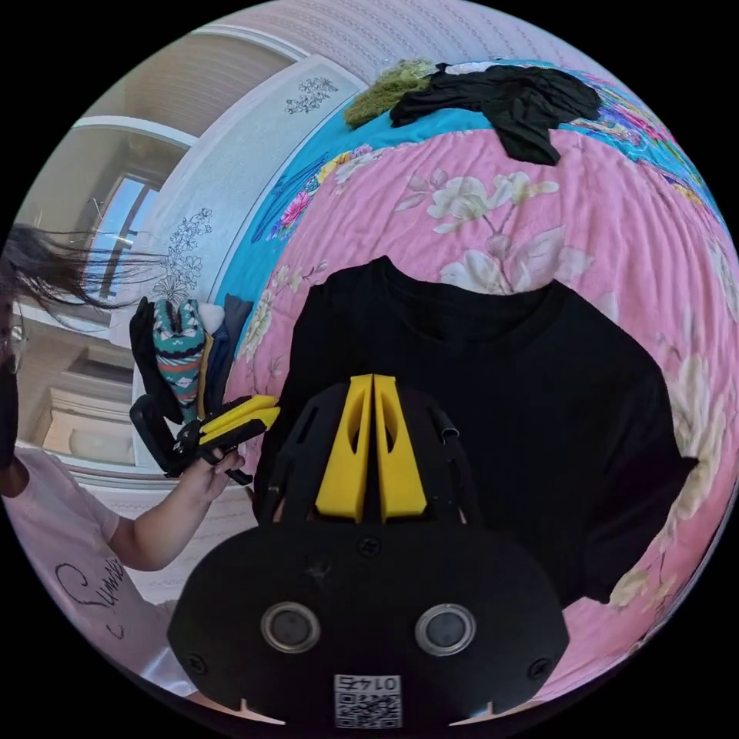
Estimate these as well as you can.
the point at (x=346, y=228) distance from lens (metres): 0.341
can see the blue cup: 0
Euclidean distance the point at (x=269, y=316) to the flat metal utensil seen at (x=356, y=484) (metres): Not in frame
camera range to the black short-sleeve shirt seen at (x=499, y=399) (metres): 0.167
